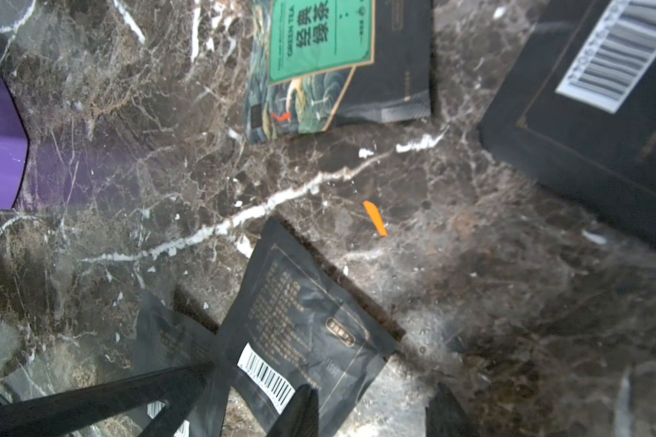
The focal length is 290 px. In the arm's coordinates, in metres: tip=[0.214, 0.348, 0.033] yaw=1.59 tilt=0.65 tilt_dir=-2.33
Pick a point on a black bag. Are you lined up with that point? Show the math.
Black bag: at (296, 334)
Where the gripper would land if lowered straight down: (394, 367)
Offset right in the image ~ -0.047 m
Offset up in the image ~ 0.004 m
Image right, in the arm's axes = (cos(yaw), sin(yaw)) = (cos(1.59), sin(1.59)) = (-0.019, 1.000)
Image up, in the arm's axes = (-sin(yaw), cos(yaw)) = (-1.000, -0.019)
Move = offset right * image right + offset up * image up = -0.047 * (-0.019, 1.000) + 0.004 * (-1.000, -0.019) = (-0.003, -0.047) m
New position = tip + move = (0.214, 0.348) + (-0.003, -0.047) = (0.211, 0.301) m
Length of the move = sqrt((-0.003)**2 + (-0.047)**2) = 0.047 m
Lined up (within 0.02 m)? 0.047 >= 0.02, so no
